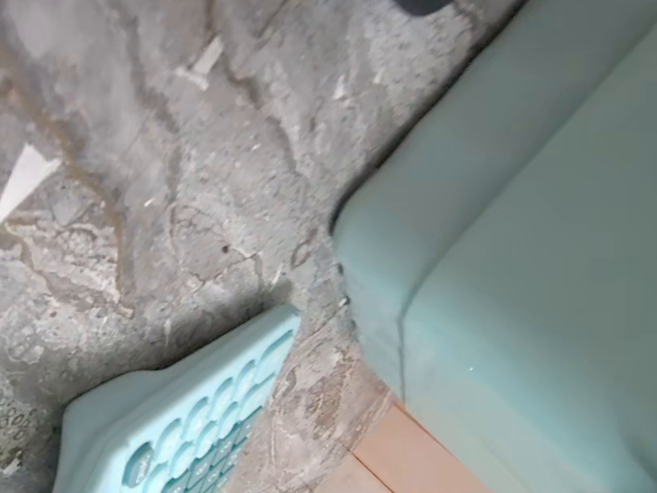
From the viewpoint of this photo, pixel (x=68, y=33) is 9.2 cm away.
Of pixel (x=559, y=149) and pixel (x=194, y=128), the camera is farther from pixel (x=559, y=149).
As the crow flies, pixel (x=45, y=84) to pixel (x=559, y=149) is 15.8 cm.
